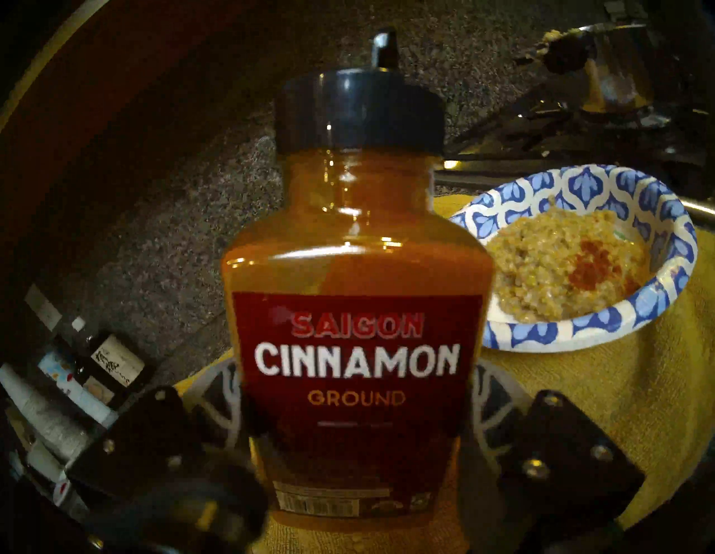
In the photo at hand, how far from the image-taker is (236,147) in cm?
49.8

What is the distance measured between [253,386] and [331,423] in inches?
1.02

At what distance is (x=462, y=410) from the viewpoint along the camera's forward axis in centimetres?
8.3

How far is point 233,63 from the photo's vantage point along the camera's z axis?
44.2 centimetres

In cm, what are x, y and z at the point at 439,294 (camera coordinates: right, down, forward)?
(2.1, 0.4, 6.8)

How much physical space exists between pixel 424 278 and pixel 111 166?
65.8cm

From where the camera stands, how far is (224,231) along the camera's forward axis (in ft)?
1.788

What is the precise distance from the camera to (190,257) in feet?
1.781

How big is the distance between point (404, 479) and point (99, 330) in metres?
0.686

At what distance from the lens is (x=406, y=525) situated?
0.319 ft

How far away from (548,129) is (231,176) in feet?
1.783

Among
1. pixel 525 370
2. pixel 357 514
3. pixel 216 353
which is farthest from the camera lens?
pixel 216 353

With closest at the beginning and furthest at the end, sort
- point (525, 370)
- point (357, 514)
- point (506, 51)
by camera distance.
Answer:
point (357, 514), point (525, 370), point (506, 51)

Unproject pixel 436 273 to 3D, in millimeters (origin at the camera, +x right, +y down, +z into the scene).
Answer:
(20, -1, 67)

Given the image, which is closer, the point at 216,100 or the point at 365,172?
the point at 365,172

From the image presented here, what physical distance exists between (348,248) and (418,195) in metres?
0.028

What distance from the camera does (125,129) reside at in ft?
1.393

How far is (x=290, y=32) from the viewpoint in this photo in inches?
17.57

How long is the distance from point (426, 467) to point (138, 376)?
2.201 feet

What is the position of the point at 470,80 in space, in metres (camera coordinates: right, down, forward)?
(0.262, -0.455, 0.563)

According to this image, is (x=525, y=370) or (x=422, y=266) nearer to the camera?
(x=422, y=266)

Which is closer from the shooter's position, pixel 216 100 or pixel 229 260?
pixel 229 260

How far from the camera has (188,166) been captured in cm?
48.4
